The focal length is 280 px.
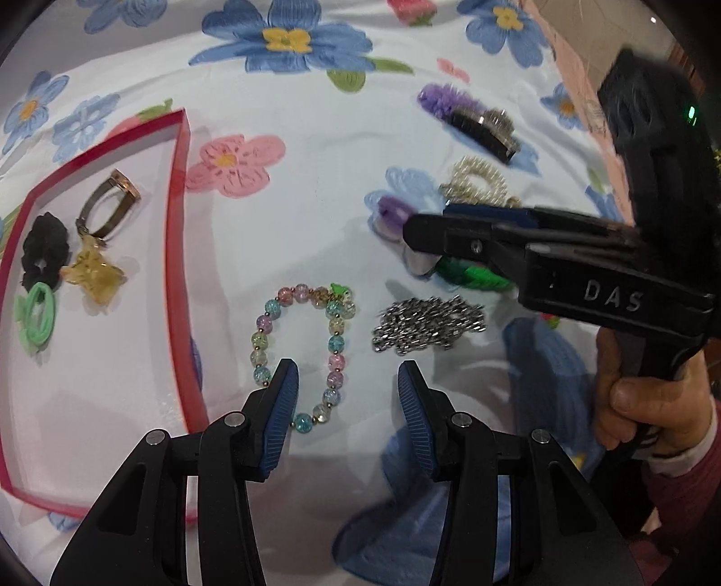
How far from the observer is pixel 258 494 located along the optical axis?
0.097m

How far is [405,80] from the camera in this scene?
0.298 metres

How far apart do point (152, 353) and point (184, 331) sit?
0.027 metres

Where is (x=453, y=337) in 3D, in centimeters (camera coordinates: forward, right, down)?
(15.0, 6.0, 2.3)

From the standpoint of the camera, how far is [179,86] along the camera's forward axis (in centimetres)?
20.4

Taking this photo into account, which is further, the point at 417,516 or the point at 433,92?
the point at 433,92

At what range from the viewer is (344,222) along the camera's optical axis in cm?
17.3

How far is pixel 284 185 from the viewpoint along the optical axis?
178 mm

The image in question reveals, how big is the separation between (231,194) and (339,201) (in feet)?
0.243

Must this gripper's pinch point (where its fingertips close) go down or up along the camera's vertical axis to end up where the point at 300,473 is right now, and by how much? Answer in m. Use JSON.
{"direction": "down", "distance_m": 0.045}

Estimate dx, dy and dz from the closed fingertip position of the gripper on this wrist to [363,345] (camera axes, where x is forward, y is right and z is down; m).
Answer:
(0.010, 0.008, -0.010)

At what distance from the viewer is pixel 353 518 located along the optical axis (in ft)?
0.263

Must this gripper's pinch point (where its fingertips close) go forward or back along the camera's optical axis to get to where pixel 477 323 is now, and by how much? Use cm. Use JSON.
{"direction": "forward", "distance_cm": 2.6}

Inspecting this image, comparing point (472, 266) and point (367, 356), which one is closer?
point (367, 356)

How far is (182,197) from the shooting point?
0.158 m

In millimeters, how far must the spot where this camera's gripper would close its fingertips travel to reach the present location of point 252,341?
48

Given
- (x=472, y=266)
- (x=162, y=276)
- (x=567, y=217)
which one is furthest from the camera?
(x=472, y=266)

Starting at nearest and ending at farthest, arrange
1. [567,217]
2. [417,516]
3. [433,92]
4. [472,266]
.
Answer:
[417,516], [567,217], [472,266], [433,92]

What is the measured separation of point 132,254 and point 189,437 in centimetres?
13.4

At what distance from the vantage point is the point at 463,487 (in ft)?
0.167

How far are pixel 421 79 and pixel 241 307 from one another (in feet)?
1.353

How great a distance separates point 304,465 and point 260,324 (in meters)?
0.072

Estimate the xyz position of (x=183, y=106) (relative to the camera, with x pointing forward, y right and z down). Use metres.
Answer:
(0.194, -0.165, -0.192)

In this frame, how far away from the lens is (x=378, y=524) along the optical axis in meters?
0.083

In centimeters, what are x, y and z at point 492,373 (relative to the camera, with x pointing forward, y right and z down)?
(14.2, 8.5, 4.5)

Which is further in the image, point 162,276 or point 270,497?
point 162,276

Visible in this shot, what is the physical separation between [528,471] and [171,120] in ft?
1.038
